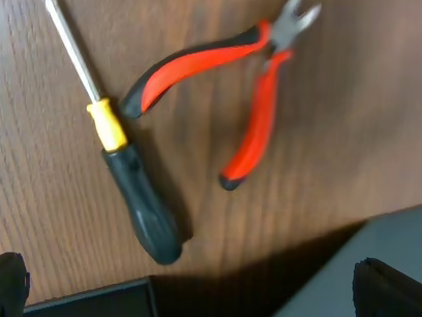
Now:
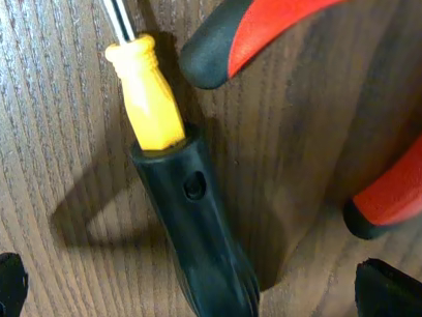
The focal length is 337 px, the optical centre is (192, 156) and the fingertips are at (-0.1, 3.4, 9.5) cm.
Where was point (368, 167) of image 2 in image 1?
[226, 153]
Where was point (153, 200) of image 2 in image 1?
[112, 176]
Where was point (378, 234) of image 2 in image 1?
[236, 185]
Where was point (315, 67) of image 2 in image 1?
[185, 105]
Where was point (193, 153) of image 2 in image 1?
[132, 149]
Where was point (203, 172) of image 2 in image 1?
[137, 158]
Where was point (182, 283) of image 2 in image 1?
[135, 229]
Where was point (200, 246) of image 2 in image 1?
[139, 199]
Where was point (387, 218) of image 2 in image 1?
[236, 175]
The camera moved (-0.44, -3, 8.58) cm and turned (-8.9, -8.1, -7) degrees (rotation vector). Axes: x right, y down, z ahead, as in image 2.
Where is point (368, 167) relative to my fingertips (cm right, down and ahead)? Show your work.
In image 1: (226, 153)
Lens distortion: small
Corrected for the turn = (226, 153) rotated by (8.9, 8.1, 7) degrees = (279, 107)
Parallax in x = 279 - 368 = -89 px
Pixels from centre = 279 - 192 = 87 px
Depth = (focal length * move right - pixels from centre * move ahead) / parallax = (337 * (-0.44) - 87 * 8.58) / (-89) = (-148.28 - 746.46) / (-89) = -894.74 / (-89) = 10.1 cm
Right of the camera = (x - centre x) * depth / focal length = (368 - 192) * 10.1 / 337 = 5.3 cm
Down from the camera = (y - centre y) * depth / focal length = (167 - 156) * 10.1 / 337 = 0.3 cm
Offset = (right, down, depth) - fingertips = (5.3, 0.3, 10.1) - (-0.1, 3.4, 9.5) = (5.4, -3.1, 0.6) cm
If I closed now, would that point be between the fingertips? no
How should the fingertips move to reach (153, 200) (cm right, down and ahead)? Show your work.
In image 1: (112, 176)
Lens distortion: small
Corrected for the turn = (112, 176) rotated by (8.9, 8.1, 7) degrees = (162, 117)
Parallax in y = 117 - 200 = -83 px
Pixels from centre = 117 - 156 = -39 px
Depth = (focal length * move down - pixels from centre * move ahead) / parallax = (337 * (-3) - (-39) * 8.58) / (-83) = (-1011 - (-334.62)) / (-83) = -676.38 / (-83) = 8.1 cm
Right of the camera = (x - centre x) * depth / focal length = (153 - 192) * 8.1 / 337 = -0.9 cm
Down from the camera = (y - centre y) * depth / focal length = (200 - 156) * 8.1 / 337 = 1.1 cm
Offset = (right, down, depth) - fingertips = (-0.9, 1.1, 8.1) - (-0.1, 3.4, 9.5) = (-0.8, -2.3, -1.4) cm
If I closed now, would that point be between the fingertips? no
